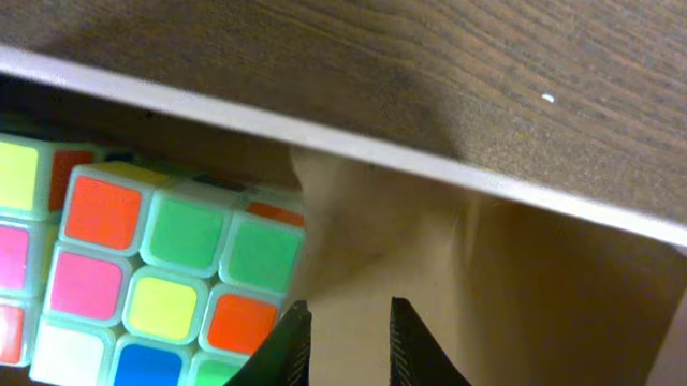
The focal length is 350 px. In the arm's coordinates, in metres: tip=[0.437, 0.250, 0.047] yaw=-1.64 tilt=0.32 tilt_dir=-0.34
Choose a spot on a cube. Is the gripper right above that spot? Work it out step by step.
Cube: pixel (113, 187)
Going straight down, the gripper lands at: (329, 257)
Offset right in the picture ≈ -0.063 m
Offset up in the picture ≈ 0.036 m
Picture right, in the arm's axes = (cos(yaw), sin(yaw)) = (cos(-1.64), sin(-1.64)) = (-0.069, -0.998)
Picture up, in the arm's axes = (-sin(yaw), cos(yaw)) = (0.998, -0.069)
Move = offset right × picture right + offset up × picture up = -0.063 × (-0.069, -0.998) + 0.036 × (0.998, -0.069) = (0.040, 0.060) m
Goal = tip + move = (0.437, 0.250) + (0.040, 0.060) = (0.477, 0.310) m
Length of the move = √(0.040² + 0.060²) = 0.072 m
Lined up (within 0.02 m)? 0.072 ≥ 0.02, so no
